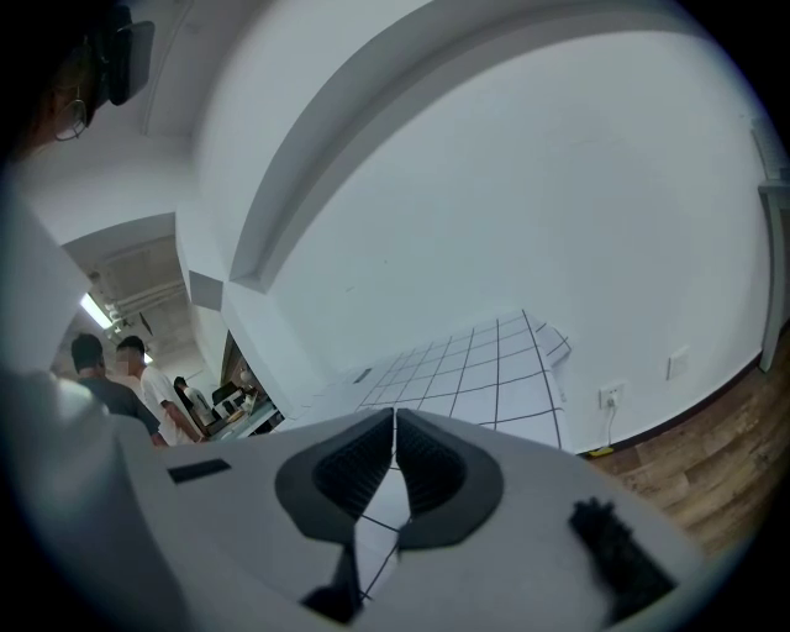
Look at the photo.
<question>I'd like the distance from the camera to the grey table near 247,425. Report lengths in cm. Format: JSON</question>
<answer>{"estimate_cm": 93.8}</answer>
